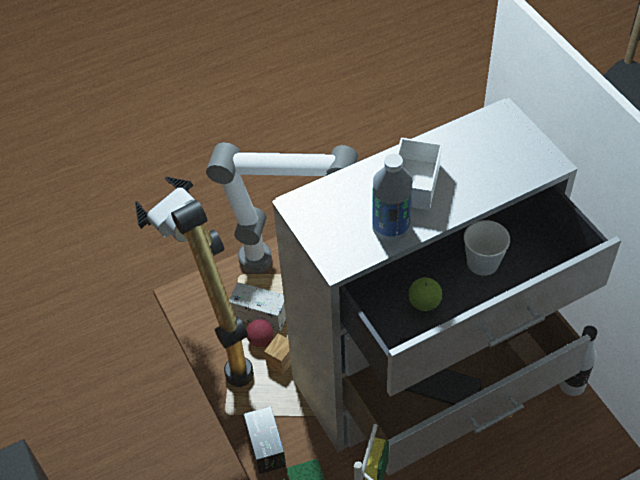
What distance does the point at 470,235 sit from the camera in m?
1.870

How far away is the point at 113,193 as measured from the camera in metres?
3.659

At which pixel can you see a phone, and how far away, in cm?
(447,386), 208.7 cm

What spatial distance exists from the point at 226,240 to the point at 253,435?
142.5 centimetres

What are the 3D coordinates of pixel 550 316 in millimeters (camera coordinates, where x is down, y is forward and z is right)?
(163, 2098, 491)

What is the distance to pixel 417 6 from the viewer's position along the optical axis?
4248 millimetres

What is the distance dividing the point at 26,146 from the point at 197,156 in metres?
0.675

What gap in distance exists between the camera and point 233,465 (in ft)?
9.780

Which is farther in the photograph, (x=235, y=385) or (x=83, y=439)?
(x=83, y=439)

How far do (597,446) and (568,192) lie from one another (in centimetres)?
65.3

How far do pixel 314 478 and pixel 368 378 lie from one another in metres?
0.252

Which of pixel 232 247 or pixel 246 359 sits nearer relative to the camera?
pixel 246 359

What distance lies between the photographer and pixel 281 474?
2182 mm

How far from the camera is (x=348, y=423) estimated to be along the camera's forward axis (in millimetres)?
2109

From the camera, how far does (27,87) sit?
13.199 ft

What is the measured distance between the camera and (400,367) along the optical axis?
1667 mm

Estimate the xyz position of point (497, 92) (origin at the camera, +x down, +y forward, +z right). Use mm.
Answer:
(-380, 2539, 457)
